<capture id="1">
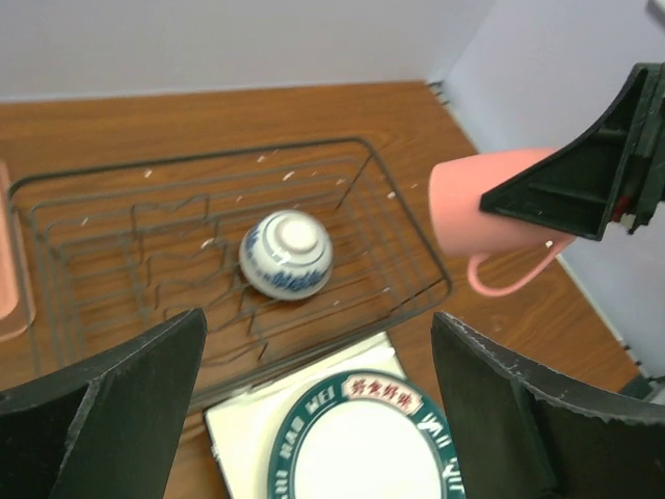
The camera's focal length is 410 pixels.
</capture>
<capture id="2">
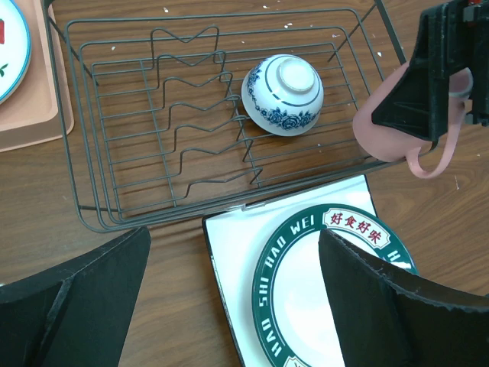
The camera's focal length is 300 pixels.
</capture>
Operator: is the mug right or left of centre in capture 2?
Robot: right
